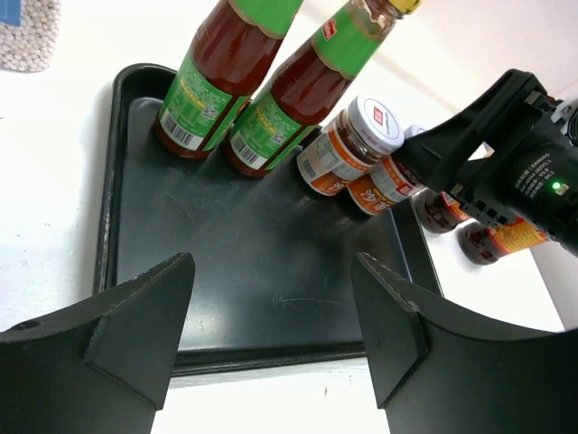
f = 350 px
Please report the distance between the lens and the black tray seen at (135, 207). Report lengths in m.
approx. 0.249 m
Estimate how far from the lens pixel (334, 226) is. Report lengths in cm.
approx. 36.3 cm
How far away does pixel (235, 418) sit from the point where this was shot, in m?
approx. 0.226 m
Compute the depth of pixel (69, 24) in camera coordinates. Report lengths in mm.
approx. 285 mm
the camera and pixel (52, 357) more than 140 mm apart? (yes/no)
no
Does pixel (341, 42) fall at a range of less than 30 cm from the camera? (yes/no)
yes
